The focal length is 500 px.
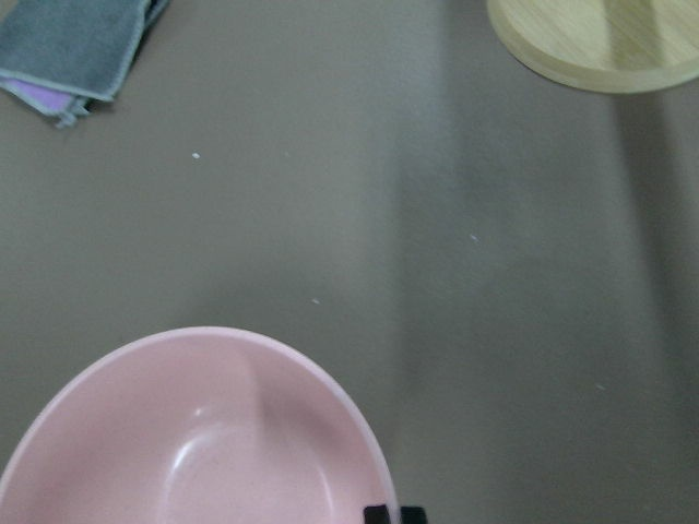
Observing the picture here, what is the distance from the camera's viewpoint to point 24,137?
14.34 inches

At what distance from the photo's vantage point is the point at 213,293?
0.29 m

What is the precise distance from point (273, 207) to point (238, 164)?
0.04 m

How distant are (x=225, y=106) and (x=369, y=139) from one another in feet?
0.34

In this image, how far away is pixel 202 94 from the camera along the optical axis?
1.124 feet

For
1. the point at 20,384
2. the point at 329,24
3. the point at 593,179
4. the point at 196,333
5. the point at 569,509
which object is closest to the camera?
the point at 196,333

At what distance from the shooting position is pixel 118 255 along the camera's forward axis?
314 millimetres

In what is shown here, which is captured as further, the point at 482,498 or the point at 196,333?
the point at 482,498

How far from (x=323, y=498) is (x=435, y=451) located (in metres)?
0.06

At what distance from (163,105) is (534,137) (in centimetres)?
24.3

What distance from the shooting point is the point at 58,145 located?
35.5 cm

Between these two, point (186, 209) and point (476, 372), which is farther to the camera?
point (186, 209)

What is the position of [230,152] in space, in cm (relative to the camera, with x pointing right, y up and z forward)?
(-7.6, 6.9, 32.2)

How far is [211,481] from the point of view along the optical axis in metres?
0.21

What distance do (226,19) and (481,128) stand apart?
203 millimetres

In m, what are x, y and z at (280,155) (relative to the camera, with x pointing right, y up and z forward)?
(-0.044, 0.065, 0.313)

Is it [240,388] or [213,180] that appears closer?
[240,388]

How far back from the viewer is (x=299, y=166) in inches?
12.10

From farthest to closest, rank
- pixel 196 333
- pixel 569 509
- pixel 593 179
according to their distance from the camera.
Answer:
pixel 593 179, pixel 569 509, pixel 196 333

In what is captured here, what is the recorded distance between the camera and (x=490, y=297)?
0.845ft

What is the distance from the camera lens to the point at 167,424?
0.21 metres

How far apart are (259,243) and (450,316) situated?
117 mm

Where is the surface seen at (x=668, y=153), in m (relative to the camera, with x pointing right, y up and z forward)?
(0.166, 0.056, 0.263)
